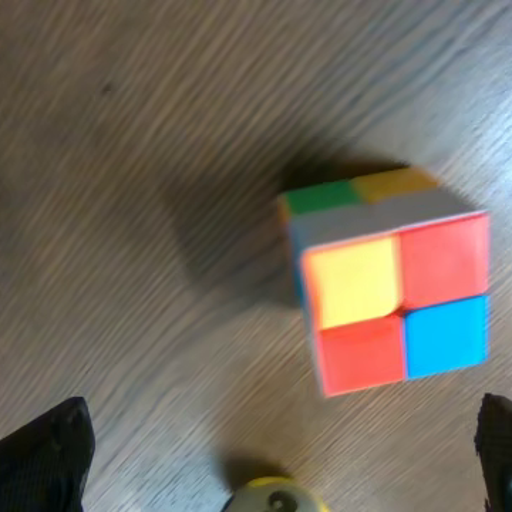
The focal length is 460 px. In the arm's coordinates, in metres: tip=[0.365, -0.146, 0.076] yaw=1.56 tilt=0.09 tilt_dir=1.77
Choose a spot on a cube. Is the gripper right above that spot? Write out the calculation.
Cube: at (386, 233)
Spot straight below the gripper: (254, 258)
Offset right in the picture ≈ 0.033 m
Offset up in the picture ≈ 0.027 m
Picture right, in the arm's axes = (cos(yaw), sin(yaw)) = (cos(1.56), sin(1.56)) = (0.011, 1.000)
Picture up, in the arm's axes = (-sin(yaw), cos(yaw)) = (-1.000, 0.011)
Move = offset right · picture right + offset up · picture up = 0.033 · (0.011, 1.000) + 0.027 · (-1.000, 0.011) = (-0.027, 0.033) m
Goal = tip + move = (0.365, -0.146) + (-0.027, 0.033) = (0.338, -0.113) m
Distance to move = √((-0.027)² + 0.033²) = 0.043 m
Lined up (within 0.02 m)? 0.043 ≥ 0.02, so no
